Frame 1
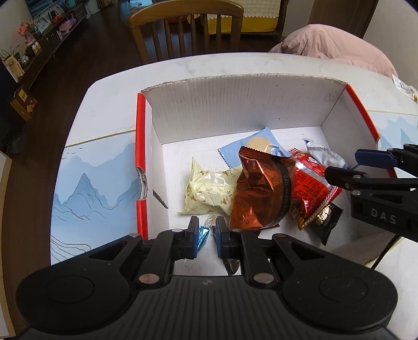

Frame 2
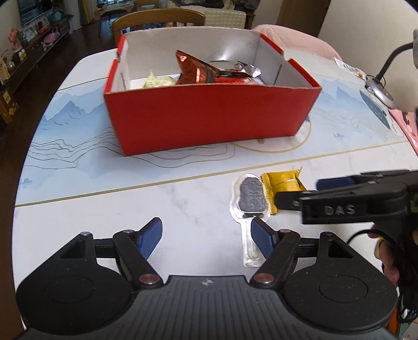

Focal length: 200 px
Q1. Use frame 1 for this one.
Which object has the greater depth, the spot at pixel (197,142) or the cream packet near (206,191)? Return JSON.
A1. {"answer": "spot at pixel (197,142)"}

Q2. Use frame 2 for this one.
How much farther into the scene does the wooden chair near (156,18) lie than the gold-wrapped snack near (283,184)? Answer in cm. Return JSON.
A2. {"answer_cm": 45.4}

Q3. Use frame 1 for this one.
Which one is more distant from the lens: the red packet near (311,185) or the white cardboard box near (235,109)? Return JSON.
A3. {"answer": "white cardboard box"}

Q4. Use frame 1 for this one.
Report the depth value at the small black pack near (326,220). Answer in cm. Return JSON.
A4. {"answer_cm": 20.5}

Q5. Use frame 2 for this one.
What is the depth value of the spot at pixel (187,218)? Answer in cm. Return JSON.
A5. {"answer_cm": 22.1}

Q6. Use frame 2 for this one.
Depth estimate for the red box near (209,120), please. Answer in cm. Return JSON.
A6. {"answer_cm": 23.3}

